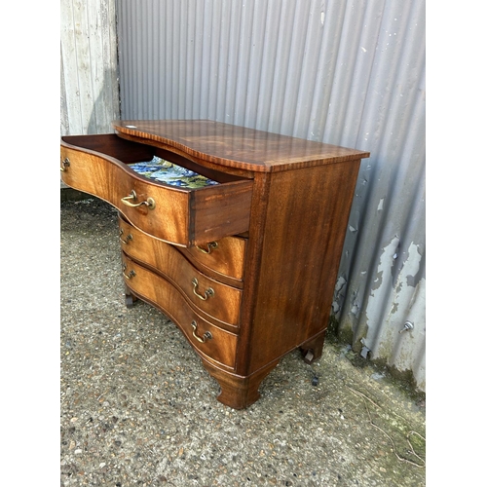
<question>I'd like to know how much farther pixel [381, 326] is than the open drawer at pixel [156, 196] from where the camera is.</question>
<answer>By about 1.8 feet.</answer>
<question>Who's closer to the camera, pixel [215, 359] or the brass drawer handle at pixel [135, 205]?</question>
<answer>The brass drawer handle at pixel [135, 205] is nearer the lens.</answer>
<question>Please tell me the depth of pixel [205, 174] as seen from the camera.</question>
<answer>The camera is 6.6 feet from pixel [205, 174].</answer>
<question>Report the depth value at pixel [319, 382].</question>
<answer>Pixel [319, 382] sits about 7.0 feet away.</answer>
